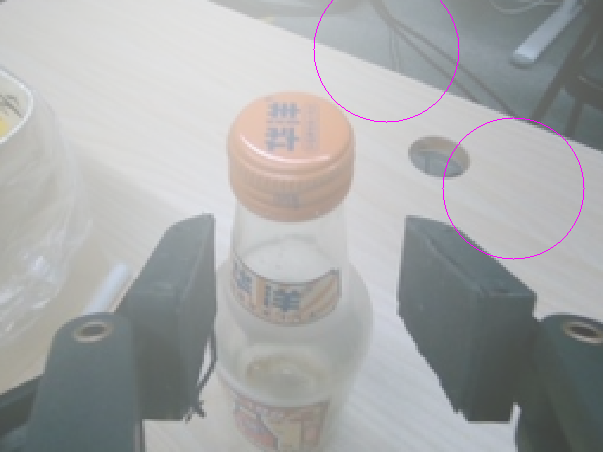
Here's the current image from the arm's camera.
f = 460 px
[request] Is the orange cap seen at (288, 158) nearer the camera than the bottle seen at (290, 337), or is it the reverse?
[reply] Closer: the orange cap
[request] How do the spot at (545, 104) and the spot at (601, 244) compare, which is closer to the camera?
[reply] the spot at (601, 244)
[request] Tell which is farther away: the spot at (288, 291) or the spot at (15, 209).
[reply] My answer is the spot at (15, 209).
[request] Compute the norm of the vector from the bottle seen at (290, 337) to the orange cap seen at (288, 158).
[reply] My estimate is 6.4 cm.
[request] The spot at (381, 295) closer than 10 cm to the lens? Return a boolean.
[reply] false
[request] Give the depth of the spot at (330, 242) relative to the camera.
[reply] 11.4 cm.
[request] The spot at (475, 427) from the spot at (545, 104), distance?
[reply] My estimate is 85.8 cm.
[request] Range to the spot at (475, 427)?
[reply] Its depth is about 26.1 cm.
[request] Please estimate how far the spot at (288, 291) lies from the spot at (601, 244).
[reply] About 30.9 cm, straight-line.
